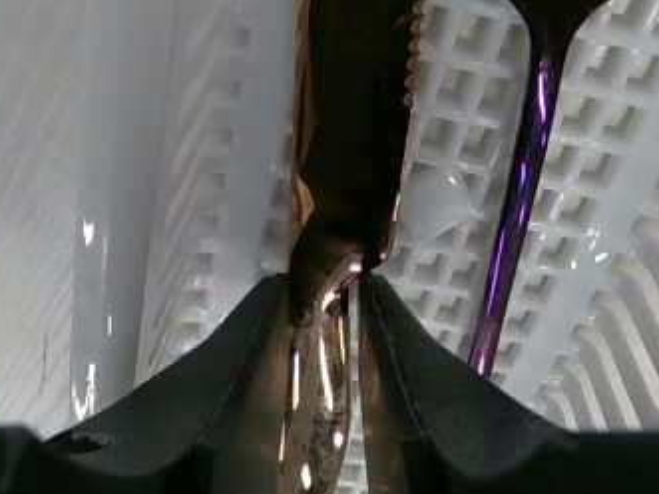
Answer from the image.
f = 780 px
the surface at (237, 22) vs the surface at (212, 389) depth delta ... 1.2 in
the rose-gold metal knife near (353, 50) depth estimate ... 4.4 in
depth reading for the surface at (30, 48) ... 5.0 in
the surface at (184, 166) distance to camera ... 5.5 in
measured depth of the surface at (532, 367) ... 6.6 in
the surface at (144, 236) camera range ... 6.0 in
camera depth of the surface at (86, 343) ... 6.7 in
